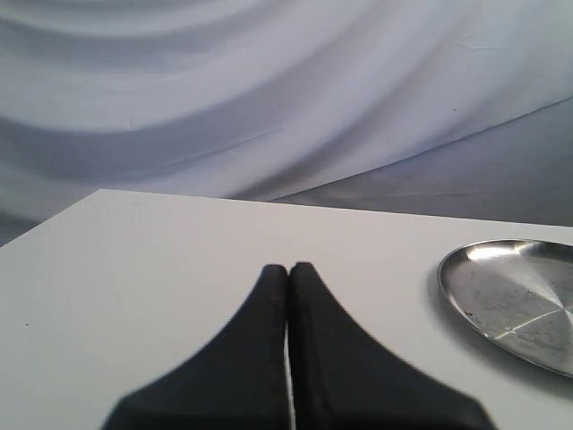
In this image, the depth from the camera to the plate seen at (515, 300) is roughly 18 in.
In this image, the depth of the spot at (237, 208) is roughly 28 in.
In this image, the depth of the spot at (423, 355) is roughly 16 in.
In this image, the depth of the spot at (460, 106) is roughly 39 in.
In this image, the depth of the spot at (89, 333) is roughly 17 in.
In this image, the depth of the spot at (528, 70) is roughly 37 in.
